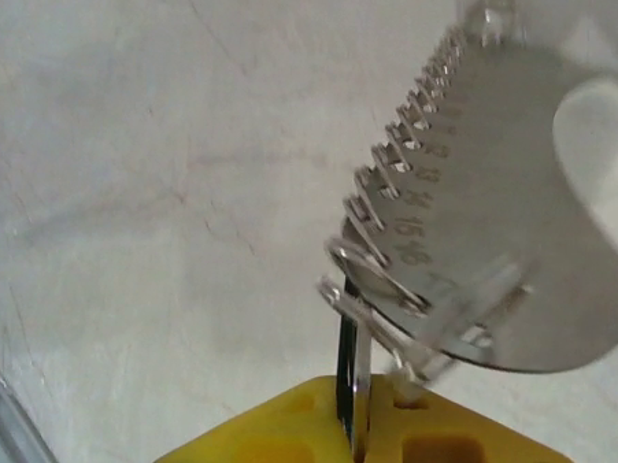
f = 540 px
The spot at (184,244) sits 25.7 cm from the camera.
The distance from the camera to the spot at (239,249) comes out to 23.9 cm.
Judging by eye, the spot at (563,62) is 17.2 cm from the camera.
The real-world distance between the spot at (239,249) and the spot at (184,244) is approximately 3.3 cm.
